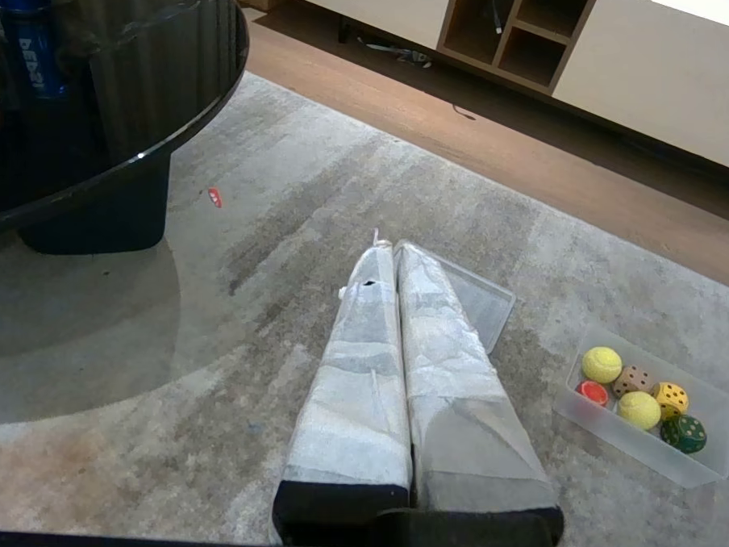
Of the spot at pixel (213,199) and the spot at pixel (624,498), the one farther from the camera is the spot at pixel (213,199).
The ribbed lid at (485,307) is at a depth of 1.054 meters.
Measured in 3D, the distance from the spot at pixel (317,78) to the ribbed lid at (485,307) is 0.960 meters.
The camera is separated from the spot at pixel (413,39) by 1.666 meters.
The depth of the spot at pixel (317,78) is 1.622 meters.
